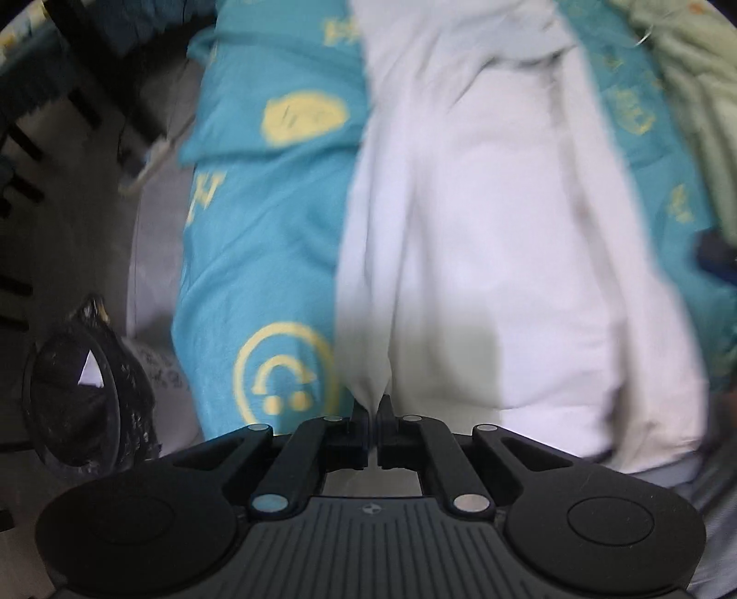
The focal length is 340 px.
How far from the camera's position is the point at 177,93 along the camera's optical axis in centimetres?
71.5

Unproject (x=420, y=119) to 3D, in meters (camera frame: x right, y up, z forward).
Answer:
(0.036, 0.152, 0.222)

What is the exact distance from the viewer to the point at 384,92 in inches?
9.03

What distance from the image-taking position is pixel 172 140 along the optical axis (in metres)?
0.690

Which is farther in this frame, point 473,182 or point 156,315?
point 156,315

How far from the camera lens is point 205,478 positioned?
0.065 m

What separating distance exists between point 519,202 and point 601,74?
35.4 centimetres

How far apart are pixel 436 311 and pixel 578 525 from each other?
15.7cm

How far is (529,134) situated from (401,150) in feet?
0.398

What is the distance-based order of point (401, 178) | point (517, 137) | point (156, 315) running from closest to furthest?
point (401, 178) → point (517, 137) → point (156, 315)

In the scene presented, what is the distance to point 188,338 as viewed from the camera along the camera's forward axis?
0.254m

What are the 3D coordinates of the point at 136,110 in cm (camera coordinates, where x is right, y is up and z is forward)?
(-55.5, 50.2, 54.7)

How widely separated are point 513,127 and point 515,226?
0.100 m

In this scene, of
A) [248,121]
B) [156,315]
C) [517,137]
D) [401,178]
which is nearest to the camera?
[401,178]

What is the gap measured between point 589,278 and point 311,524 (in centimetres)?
23.3

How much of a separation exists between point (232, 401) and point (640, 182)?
43.8 cm

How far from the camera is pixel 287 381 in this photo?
0.223 meters

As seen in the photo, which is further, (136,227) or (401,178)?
(136,227)

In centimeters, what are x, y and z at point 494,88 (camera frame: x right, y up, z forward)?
(11.2, 21.4, 24.4)

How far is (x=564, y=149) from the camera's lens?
22.9cm

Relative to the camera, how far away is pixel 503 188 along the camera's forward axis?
217 millimetres

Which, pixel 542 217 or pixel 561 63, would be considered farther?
pixel 561 63

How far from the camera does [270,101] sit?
262 mm
